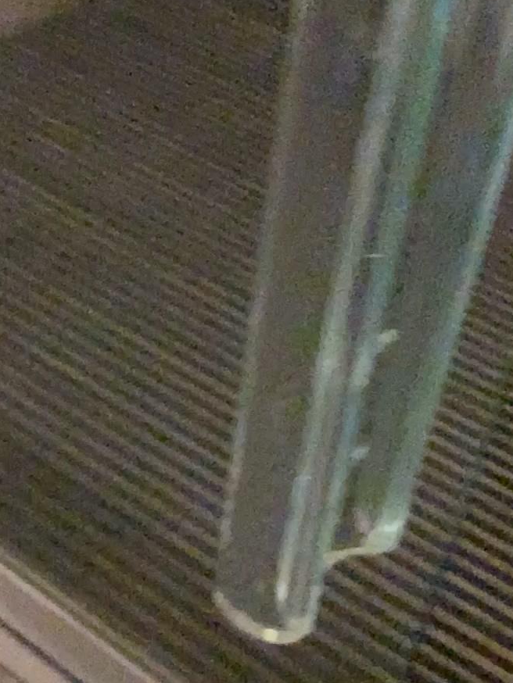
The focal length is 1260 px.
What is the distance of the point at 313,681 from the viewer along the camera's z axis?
151cm

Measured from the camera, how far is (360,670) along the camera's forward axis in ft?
5.01

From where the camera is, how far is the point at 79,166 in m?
2.32

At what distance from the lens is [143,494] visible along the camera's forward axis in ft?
5.61

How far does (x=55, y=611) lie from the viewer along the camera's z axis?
1499 millimetres

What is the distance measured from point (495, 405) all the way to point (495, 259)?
1.31 feet

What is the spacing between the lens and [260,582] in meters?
1.62

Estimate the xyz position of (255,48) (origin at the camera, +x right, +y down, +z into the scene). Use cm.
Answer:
(0, -62, 274)

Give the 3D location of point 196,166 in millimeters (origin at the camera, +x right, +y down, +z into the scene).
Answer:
(-112, -324, 2366)

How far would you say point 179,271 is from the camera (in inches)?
82.8

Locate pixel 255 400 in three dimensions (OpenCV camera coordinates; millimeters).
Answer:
(-2, 89, 1891)

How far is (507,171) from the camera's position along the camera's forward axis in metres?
2.50

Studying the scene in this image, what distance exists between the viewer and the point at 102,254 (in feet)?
6.96
